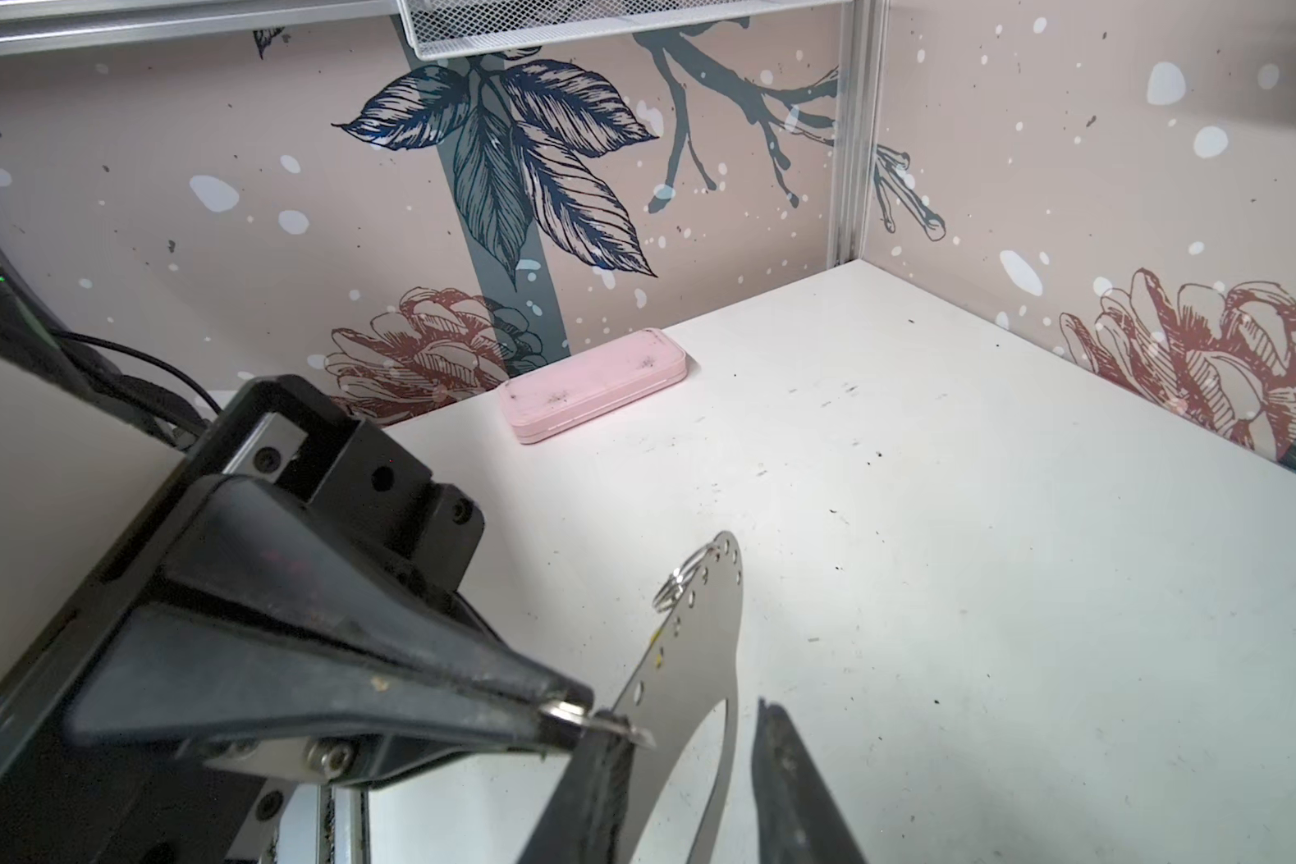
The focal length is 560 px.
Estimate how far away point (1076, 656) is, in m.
0.356
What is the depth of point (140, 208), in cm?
49.5
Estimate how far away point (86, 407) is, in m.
0.103
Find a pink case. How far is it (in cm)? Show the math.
Location: (563, 395)
Endpoints: (506, 417), (680, 348)
Apparent size = sqrt((680 - 506)^2 + (417 - 348)^2) = 187 px
True size: about 20.2 cm
Depth = focal length * true size / apparent size = 560 * 20.2 / 187 = 60.5 cm
